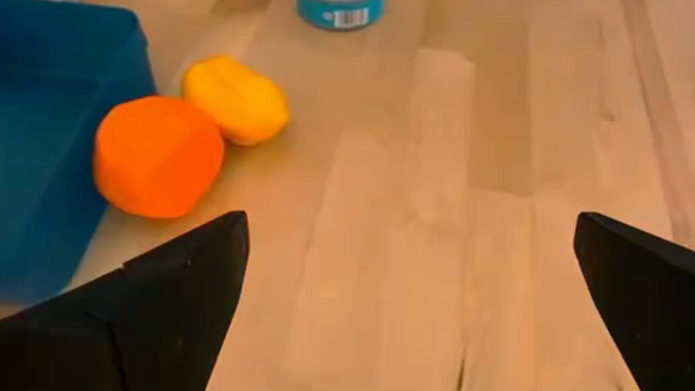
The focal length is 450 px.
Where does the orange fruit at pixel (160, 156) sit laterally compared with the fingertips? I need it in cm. Left 13.0 cm
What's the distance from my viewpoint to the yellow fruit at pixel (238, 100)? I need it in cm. About 30.5 cm
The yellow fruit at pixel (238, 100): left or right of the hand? Left
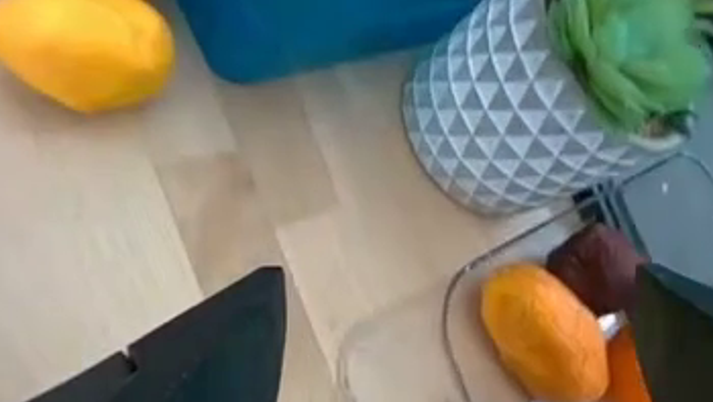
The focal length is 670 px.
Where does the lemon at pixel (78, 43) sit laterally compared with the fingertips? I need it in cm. Left 14.6 cm
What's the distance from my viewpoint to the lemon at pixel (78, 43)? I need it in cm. About 27.4 cm
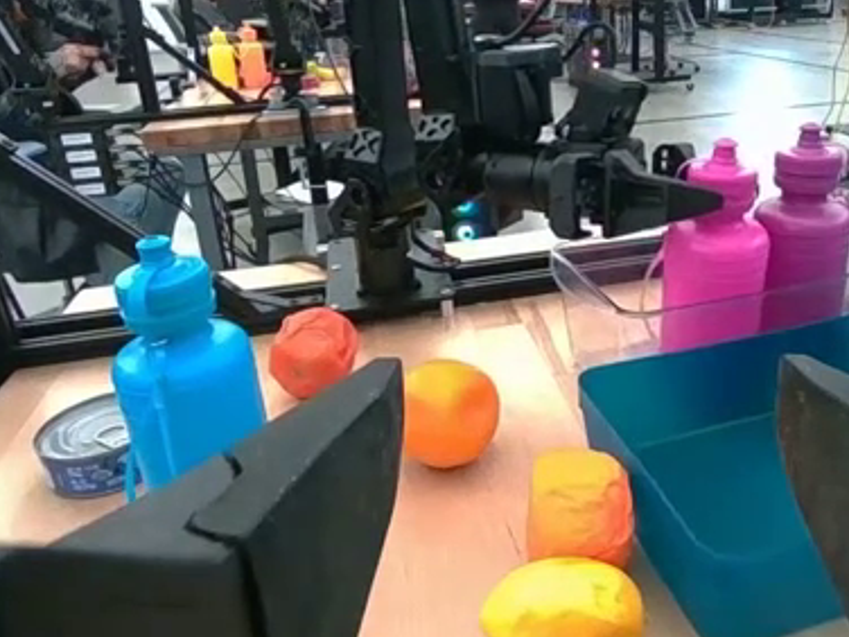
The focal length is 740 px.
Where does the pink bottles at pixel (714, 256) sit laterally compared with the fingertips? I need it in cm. Right 11.8 cm
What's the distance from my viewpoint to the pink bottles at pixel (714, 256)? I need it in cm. About 51.3 cm
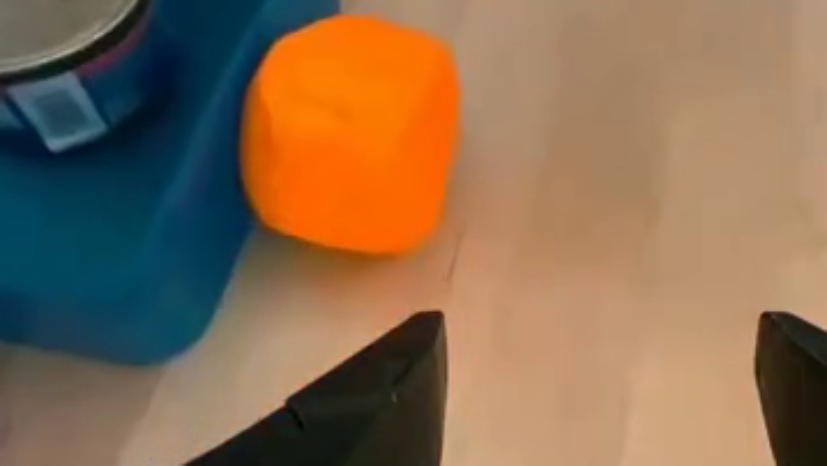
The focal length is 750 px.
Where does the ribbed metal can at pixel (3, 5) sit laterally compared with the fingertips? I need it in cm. Left 18.0 cm
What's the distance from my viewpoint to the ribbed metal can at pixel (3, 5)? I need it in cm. About 24.0 cm
